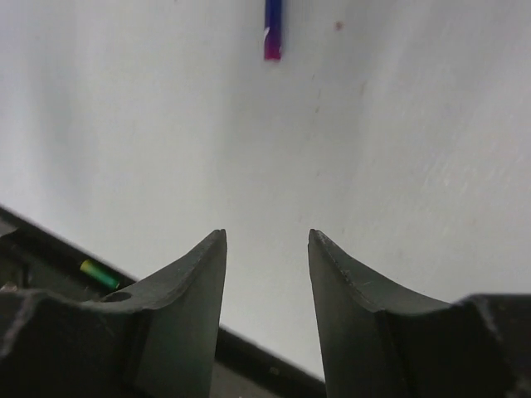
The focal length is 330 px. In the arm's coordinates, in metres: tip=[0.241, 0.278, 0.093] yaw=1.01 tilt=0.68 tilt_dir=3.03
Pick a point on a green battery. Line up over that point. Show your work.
Green battery: at (87, 267)
Where the gripper would land: (306, 194)
Gap right in the image ≈ -0.227 m
Gap up in the image ≈ -0.099 m
Image right, in the arm's axes = (cos(yaw), sin(yaw)) = (cos(1.01), sin(1.01)) = (0.532, 0.847)
Image up, in the arm's axes = (-sin(yaw), cos(yaw)) = (-0.847, 0.532)
Move = gap right · image right + gap up · image up = -0.227 · (0.532, 0.847) + (-0.099) · (-0.847, 0.532) = (-0.037, -0.245) m
Target = tip + move = (0.241, 0.278) + (-0.037, -0.245) = (0.204, 0.033) m
Length of the move = √((-0.037)² + (-0.245)²) = 0.248 m
Lined up to begin with (within 0.02 m)? 0.248 ≥ 0.02, so no
